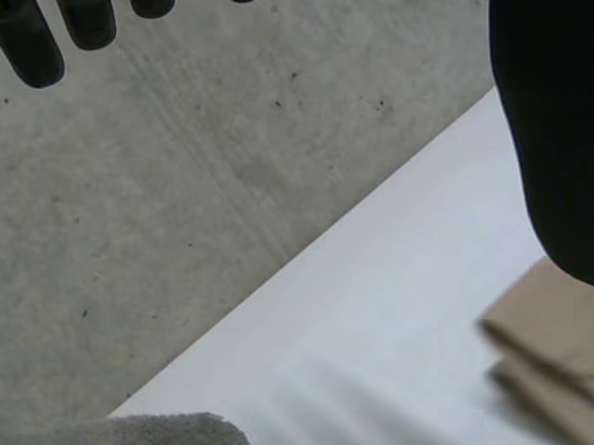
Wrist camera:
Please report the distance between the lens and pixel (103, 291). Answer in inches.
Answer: Its depth is about 22.5 inches.
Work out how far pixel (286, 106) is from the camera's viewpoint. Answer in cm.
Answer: It's about 64.0 centimeters away.
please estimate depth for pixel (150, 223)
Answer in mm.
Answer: It's 586 millimeters away.
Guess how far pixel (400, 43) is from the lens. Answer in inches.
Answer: Maybe 27.4 inches.
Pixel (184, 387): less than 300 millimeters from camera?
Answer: No.
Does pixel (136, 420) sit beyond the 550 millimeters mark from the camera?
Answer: No.
